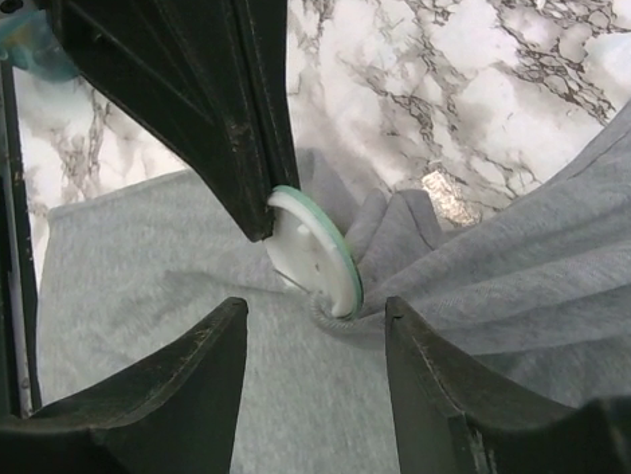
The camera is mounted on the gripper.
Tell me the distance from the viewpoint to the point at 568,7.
290mm.

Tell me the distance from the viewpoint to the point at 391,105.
321mm.

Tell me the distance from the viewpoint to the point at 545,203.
200mm.

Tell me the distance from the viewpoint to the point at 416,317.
123mm.

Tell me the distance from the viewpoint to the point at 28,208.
456mm.

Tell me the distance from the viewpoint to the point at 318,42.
370mm.

